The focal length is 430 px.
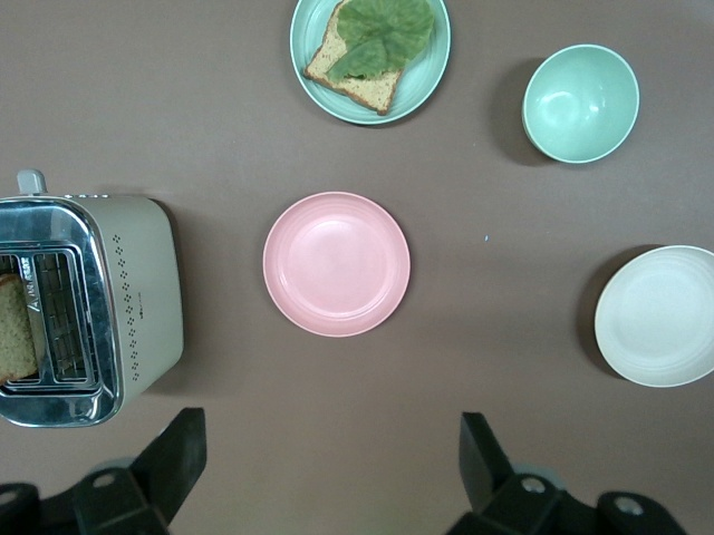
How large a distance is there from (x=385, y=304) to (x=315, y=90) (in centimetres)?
29.5

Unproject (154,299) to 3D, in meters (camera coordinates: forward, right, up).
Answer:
(0.534, -0.256, -0.033)

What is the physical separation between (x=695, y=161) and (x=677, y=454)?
0.417m

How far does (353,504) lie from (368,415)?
150 mm

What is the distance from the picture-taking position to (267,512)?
0.667m

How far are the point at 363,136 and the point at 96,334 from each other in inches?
15.46

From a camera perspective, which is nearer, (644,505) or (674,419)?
(644,505)

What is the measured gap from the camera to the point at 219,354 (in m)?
0.629

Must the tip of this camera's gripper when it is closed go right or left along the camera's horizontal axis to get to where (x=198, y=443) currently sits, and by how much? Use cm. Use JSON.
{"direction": "left", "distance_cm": 4.4}

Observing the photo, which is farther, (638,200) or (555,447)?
(555,447)

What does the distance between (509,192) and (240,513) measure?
2.053 feet

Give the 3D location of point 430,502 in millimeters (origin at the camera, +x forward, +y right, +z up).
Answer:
(654, 106, -350)

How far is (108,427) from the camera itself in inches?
25.76

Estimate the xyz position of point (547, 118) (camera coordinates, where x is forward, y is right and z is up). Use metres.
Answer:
(0.546, 0.237, 0.196)

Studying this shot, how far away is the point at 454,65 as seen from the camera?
552 millimetres

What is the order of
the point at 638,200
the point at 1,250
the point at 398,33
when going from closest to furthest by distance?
the point at 1,250
the point at 398,33
the point at 638,200

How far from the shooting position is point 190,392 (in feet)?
2.100

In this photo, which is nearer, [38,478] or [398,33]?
[398,33]

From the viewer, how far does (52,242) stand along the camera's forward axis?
43.5cm

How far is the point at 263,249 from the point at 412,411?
0.318 m

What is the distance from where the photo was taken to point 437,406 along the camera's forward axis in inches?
24.75

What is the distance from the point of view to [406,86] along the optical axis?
21.68 inches

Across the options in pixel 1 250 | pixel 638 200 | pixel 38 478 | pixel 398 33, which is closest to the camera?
pixel 1 250

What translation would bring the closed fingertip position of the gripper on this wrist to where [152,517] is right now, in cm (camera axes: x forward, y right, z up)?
(-7.7, -3.2, 1.2)

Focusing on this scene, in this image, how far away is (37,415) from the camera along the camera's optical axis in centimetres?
47.5

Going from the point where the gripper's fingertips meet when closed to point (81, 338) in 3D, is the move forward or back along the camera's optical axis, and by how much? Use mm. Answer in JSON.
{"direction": "forward", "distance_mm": 295}

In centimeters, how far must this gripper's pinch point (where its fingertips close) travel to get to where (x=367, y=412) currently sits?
49.3
